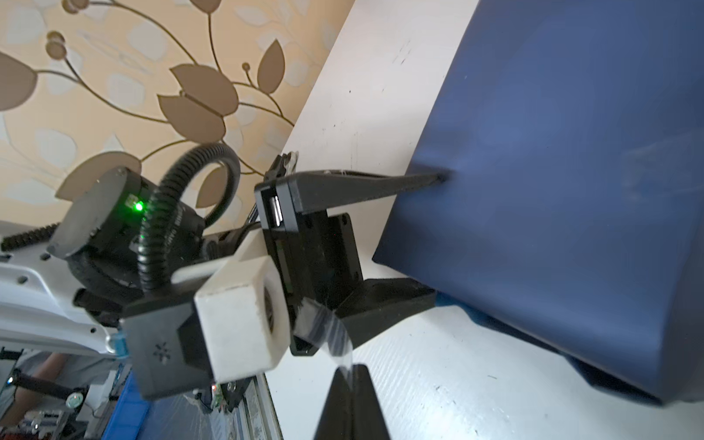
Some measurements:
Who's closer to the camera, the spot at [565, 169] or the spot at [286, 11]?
the spot at [565, 169]
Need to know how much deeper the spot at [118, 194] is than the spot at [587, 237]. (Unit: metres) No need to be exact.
0.07 metres
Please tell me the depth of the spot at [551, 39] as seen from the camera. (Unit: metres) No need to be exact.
0.13 metres
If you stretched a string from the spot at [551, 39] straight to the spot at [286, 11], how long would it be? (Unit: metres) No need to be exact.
0.68 metres
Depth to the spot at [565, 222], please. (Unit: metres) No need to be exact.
0.11 metres
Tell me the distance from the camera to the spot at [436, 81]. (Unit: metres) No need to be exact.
0.32 metres
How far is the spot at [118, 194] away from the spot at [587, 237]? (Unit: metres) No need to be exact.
0.24 metres
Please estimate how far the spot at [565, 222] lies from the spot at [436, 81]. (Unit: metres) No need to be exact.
0.25 metres
